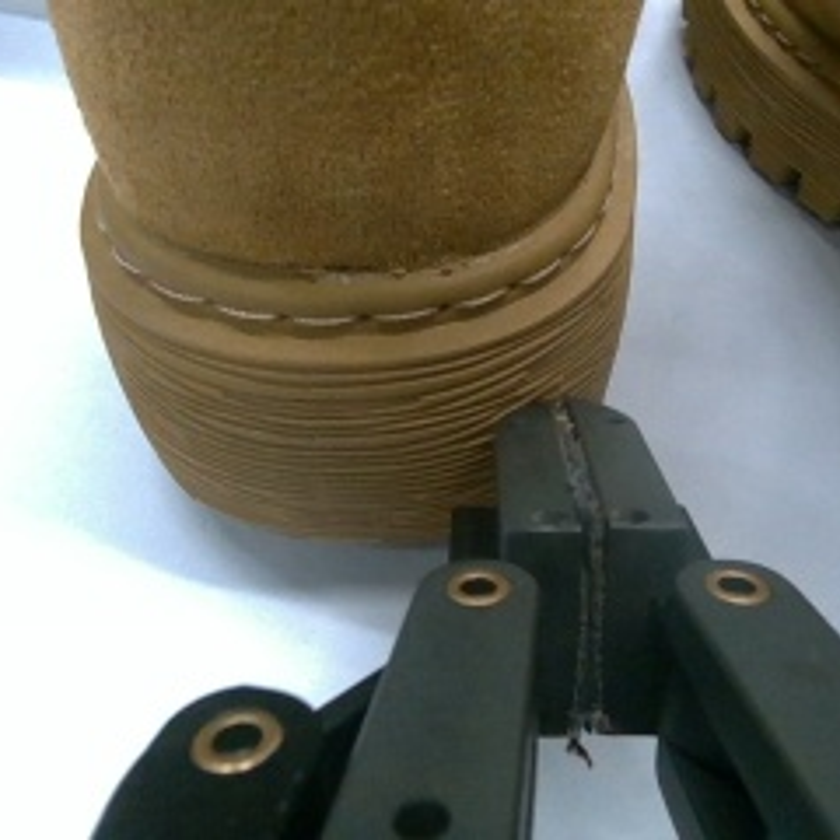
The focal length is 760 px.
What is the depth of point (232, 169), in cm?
7.8
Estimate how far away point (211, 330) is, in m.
0.08
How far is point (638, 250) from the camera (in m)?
0.17
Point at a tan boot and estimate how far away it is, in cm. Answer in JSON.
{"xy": [355, 215], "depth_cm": 7.9}
